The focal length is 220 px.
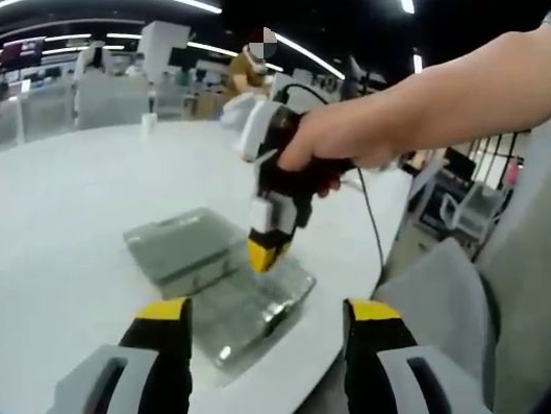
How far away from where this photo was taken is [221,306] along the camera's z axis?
255 millimetres

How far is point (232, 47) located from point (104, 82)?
4.372 meters

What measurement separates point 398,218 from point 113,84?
4.789ft

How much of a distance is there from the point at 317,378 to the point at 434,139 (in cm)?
27.2

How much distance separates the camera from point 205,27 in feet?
11.592

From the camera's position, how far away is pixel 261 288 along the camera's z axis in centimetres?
29.9

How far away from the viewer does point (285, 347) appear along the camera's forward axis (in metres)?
0.225

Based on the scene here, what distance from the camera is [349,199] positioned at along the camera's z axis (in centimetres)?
67.8

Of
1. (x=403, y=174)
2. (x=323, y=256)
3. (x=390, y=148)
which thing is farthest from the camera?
(x=403, y=174)

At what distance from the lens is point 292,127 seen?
21.3 cm

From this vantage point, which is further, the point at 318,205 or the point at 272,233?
the point at 318,205

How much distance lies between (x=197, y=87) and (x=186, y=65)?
673 mm

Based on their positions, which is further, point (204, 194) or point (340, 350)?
point (204, 194)

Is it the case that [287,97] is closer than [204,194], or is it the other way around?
[287,97]

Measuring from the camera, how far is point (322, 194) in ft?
0.773

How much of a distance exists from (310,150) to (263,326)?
209 mm

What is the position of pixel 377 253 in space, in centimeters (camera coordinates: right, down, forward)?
(22.8, 10.4, 45.0)

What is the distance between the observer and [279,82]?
1.096m

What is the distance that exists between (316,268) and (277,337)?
0.153m

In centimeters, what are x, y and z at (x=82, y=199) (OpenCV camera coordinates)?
(-39.9, -1.5, 33.0)

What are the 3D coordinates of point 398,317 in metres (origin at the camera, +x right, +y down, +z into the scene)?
(0.056, 0.050, 0.080)

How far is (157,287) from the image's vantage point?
0.686 ft

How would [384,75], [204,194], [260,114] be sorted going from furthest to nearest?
1. [384,75]
2. [204,194]
3. [260,114]
